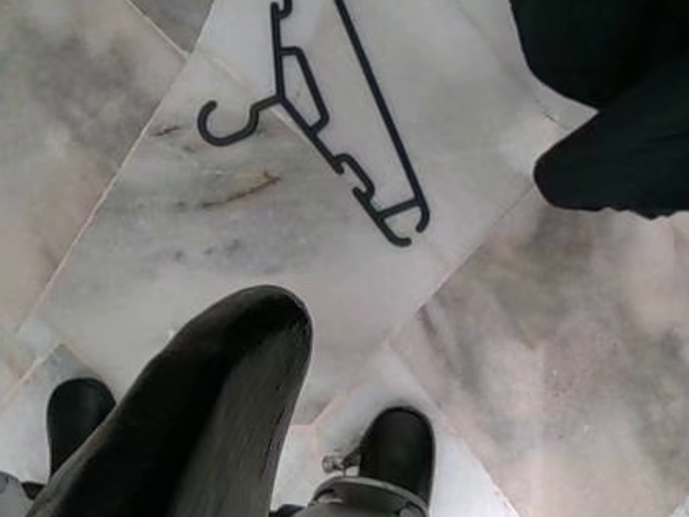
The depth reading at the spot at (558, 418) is 23.7 in.
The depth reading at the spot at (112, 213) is 27.0 in.
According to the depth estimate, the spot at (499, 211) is 24.7 in from the camera.
